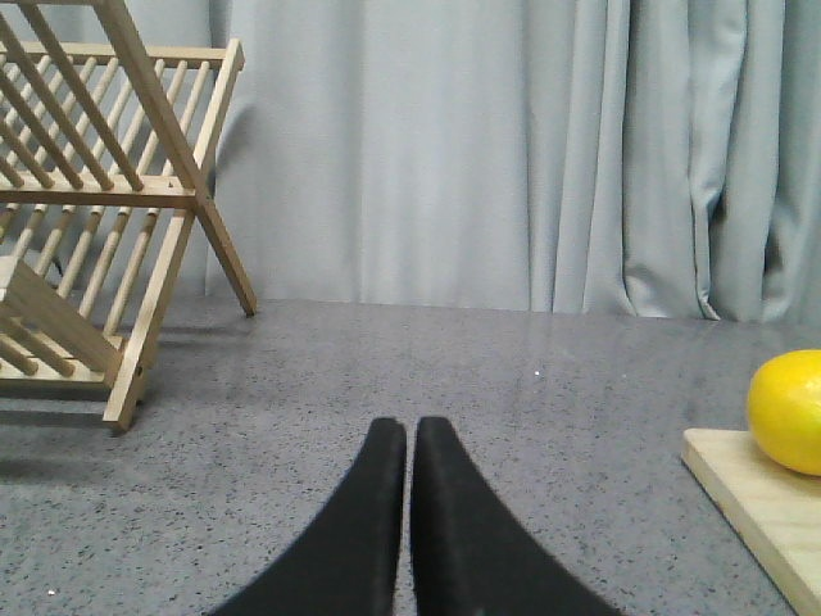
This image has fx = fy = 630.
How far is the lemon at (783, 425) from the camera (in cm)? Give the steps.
Physical size ≈ 5.7 cm
Endpoints: (783, 354), (783, 466)
Apparent size = 466 - 354 = 112 px
Depth = focal length · physical size / apparent size = 630 · 5.7 / 112 = 32.1 cm
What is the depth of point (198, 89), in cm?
60.0
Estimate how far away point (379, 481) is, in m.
0.09
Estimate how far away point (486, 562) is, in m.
0.07
